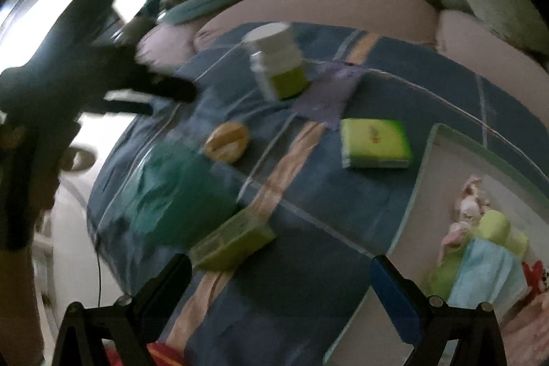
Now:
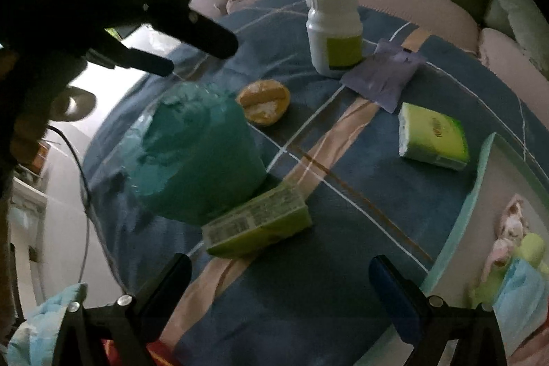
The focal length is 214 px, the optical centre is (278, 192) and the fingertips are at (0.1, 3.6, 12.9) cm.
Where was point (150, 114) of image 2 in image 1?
[140, 167]
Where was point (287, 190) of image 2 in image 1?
[243, 215]
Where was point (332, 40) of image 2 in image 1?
[275, 76]
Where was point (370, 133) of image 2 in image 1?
[318, 152]
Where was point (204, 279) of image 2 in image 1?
[200, 291]
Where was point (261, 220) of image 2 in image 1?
[227, 240]
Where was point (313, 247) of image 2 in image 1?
[277, 257]
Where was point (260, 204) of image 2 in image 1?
[227, 227]
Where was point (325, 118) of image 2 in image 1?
[279, 147]
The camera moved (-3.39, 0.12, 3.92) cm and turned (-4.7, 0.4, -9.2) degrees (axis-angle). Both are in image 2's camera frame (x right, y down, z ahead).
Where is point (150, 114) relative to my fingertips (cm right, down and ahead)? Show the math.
In image 1: (140, 167)
Lens distortion: too large to triangulate
Depth by eye ≈ 11.5 cm
Right of the camera ≈ -8.4 cm
Down from the camera ≈ -5.1 cm
From the fingertips = (right, down, depth) - fingertips = (-8.4, -5.1, 11.5) - (0.1, 3.6, 12.9) = (-8.5, -8.7, -1.4) cm
Between the fingers? no
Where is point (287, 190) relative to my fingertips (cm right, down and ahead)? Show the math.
In image 1: (243, 215)
Lens distortion: small
With the camera's turn undone = (243, 215) rotated by (4.7, -0.4, 9.2) degrees = (240, 191)
Shift in x = 240 - 287 = -47 px
Pixels from centre = 240 - 278 = -38 px
Depth = (focal length * move right - pixels from centre * move ahead) / shift = (214 * (-3.39) - (-38) * 3.92) / (-47) = (-725.46 - (-148.96)) / (-47) = -576.5 / (-47) = 12.3 cm
Right of the camera = (x - centre x) * depth / focal length = (287 - 278) * 12.3 / 214 = 0.5 cm
Down from the camera = (y - centre y) * depth / focal length = (190 - 192) * 12.3 / 214 = -0.1 cm
From the fingertips = (right, down, depth) - fingertips = (0.5, -0.1, 12.3) - (0.1, 3.6, 12.9) = (0.4, -3.7, -0.6) cm
Between the fingers? no
